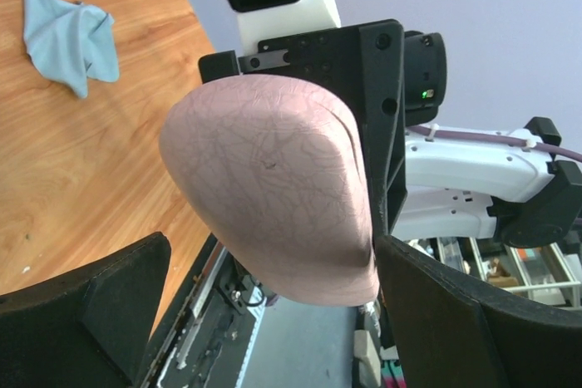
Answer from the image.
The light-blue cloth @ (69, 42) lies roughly 325 mm from the fingertips.
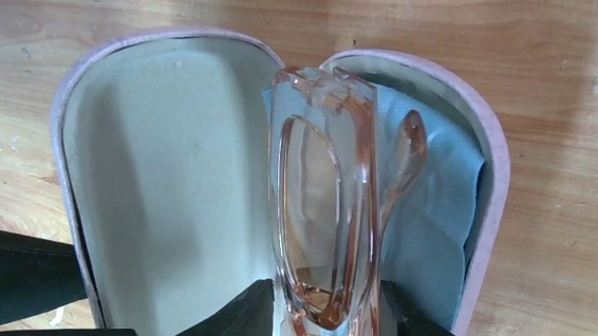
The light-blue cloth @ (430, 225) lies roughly 53 mm from the fingertips.
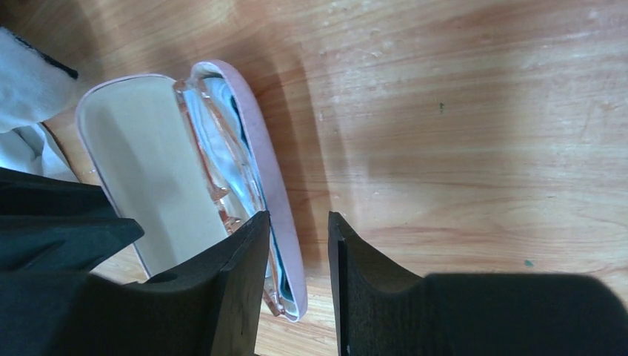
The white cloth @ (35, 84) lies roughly 202 mm from the fingertips.
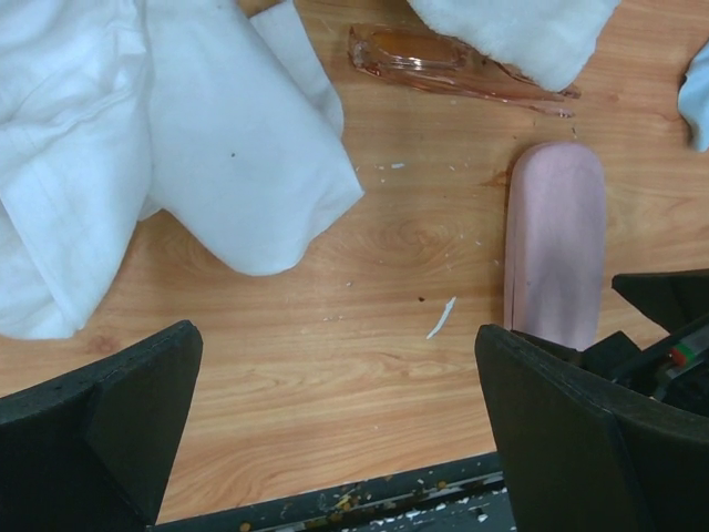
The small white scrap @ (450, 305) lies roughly 192 mm from the fingertips.
